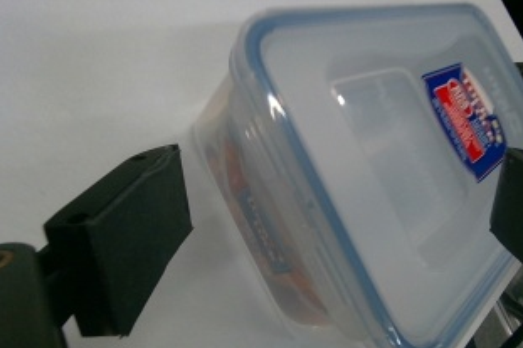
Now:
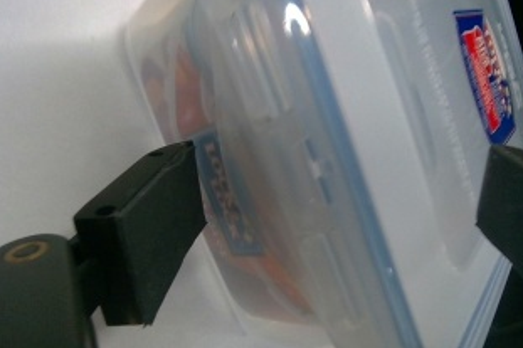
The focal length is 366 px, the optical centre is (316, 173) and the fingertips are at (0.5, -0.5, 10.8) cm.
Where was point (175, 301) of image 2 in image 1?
[238, 317]
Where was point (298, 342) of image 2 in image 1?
[336, 341]
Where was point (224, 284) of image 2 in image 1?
[273, 299]
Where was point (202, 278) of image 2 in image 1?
[257, 295]
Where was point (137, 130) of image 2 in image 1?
[206, 191]
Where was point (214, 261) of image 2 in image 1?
[264, 281]
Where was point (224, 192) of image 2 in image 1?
[262, 229]
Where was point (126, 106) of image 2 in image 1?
[198, 176]
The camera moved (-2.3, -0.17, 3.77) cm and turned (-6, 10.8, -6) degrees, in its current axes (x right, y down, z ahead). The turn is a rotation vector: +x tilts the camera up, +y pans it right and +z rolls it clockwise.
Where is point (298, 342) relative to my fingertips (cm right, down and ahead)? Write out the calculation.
In image 1: (336, 341)
Lens distortion: small
Without the rotation = (336, 341) rotated by (6, -10.8, 6) degrees = (252, 296)
Parallax in x = 252 - 298 = -46 px
Pixels from centre = 252 - 316 = -64 px
Depth = (focal length * move right - pixels from centre * move ahead) / parallax = (366 * (-2.3) - (-64) * 3.77) / (-46) = (-841.8 - (-241.28)) / (-46) = -600.52 / (-46) = 13.1 cm
Right of the camera = (x - centre x) * depth / focal length = (298 - 316) * 13.1 / 366 = -0.6 cm
Down from the camera = (y - centre y) * depth / focal length = (342 - 173) * 13.1 / 366 = 6.0 cm
From the fingertips = (right, down, depth) - fingertips = (-0.6, 6.0, 13.1) - (0.5, -0.5, 10.8) = (-1.1, 6.5, 2.3) cm
Is that point where the fingertips would close? no
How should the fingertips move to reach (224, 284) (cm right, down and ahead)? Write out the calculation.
In image 1: (273, 299)
Lens distortion: small
Without the rotation = (273, 299) rotated by (6, -10.8, 6) degrees = (192, 253)
Parallax in x = 192 - 224 = -32 px
Pixels from centre = 192 - 316 = -124 px
Depth = (focal length * move right - pixels from centre * move ahead) / parallax = (366 * (-2.3) - (-124) * 3.77) / (-32) = (-841.8 - (-467.48)) / (-32) = -374.32 / (-32) = 11.7 cm
Right of the camera = (x - centre x) * depth / focal length = (224 - 316) * 11.7 / 366 = -2.9 cm
Down from the camera = (y - centre y) * depth / focal length = (284 - 173) * 11.7 / 366 = 3.5 cm
From the fingertips = (right, down, depth) - fingertips = (-2.9, 3.5, 11.7) - (0.5, -0.5, 10.8) = (-3.4, 4.0, 0.9) cm
Is that point where the fingertips would close? no
